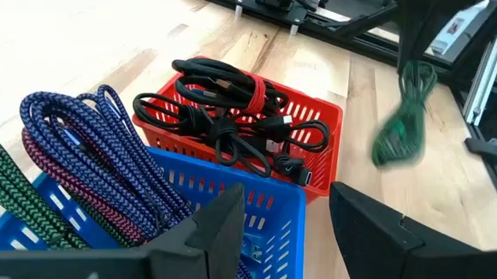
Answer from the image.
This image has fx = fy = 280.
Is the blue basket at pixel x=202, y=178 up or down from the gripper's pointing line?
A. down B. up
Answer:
A.
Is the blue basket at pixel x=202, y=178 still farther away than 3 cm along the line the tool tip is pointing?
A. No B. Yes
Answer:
B.
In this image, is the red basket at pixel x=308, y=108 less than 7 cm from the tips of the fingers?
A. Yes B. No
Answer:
B.
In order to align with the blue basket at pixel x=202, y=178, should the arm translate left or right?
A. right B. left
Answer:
B.
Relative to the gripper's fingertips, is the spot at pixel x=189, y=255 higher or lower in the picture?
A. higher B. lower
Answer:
B.
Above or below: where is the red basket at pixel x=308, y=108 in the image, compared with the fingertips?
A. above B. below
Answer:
A.
